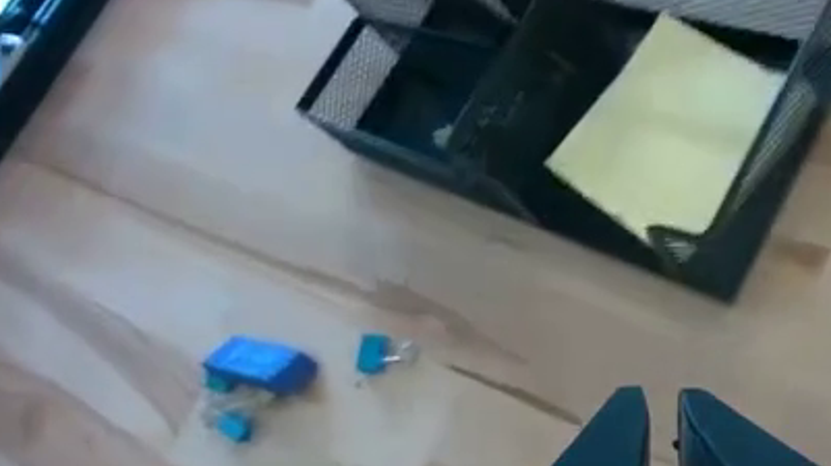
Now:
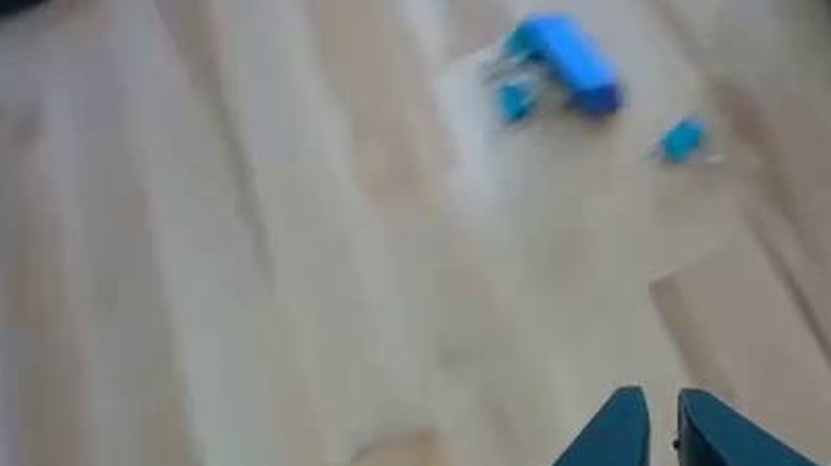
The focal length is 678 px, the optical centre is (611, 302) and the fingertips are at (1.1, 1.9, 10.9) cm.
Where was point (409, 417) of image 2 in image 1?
out of view
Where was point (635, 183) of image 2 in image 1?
[358, 412]
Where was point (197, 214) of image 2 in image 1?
out of view
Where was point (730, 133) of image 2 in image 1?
[405, 320]
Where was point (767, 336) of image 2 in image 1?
[524, 442]
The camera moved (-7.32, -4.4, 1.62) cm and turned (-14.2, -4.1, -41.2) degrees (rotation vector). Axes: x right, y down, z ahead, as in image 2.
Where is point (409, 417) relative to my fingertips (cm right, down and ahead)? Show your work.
Same point in image 1: out of view, so can't triangulate
Estimated depth ~ 24.3 cm
Right of the camera = (x - centre x) * depth / focal length = (409 - 611) * 24.3 / 678 = -7.2 cm
Down from the camera = (y - centre y) * depth / focal length = (417 - 302) * 24.3 / 678 = 4.1 cm
Offset = (right, down, depth) - fingertips = (-7.2, 4.1, 24.3) - (1.1, 1.9, 10.9) = (-8.3, 2.2, 13.4) cm
If I closed now, would that point be between the fingertips? no
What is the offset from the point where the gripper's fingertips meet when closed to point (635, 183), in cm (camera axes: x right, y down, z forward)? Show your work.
Same point in image 1: (358, 412)
Lens distortion: small
Without the rotation = (358, 412) rotated by (14.2, 4.1, 41.2) degrees = (452, 80)
Parallax in x = 452 - 635 = -183 px
Pixels from centre = 452 - 611 = -159 px
Depth = (focal length * move right - pixels from centre * move ahead) / parallax = (678 * (-7.32) - (-159) * 1.62) / (-183) = (-4962.96 - (-257.58)) / (-183) = -4705.38 / (-183) = 25.7 cm
Right of the camera = (x - centre x) * depth / focal length = (635 - 611) * 25.7 / 678 = 0.9 cm
Down from the camera = (y - centre y) * depth / focal length = (183 - 302) * 25.7 / 678 = -4.5 cm
Offset = (right, down, depth) - fingertips = (0.9, -4.5, 25.7) - (1.1, 1.9, 10.9) = (-0.2, -6.4, 14.8) cm
If I closed now, would that point be between the fingertips? no
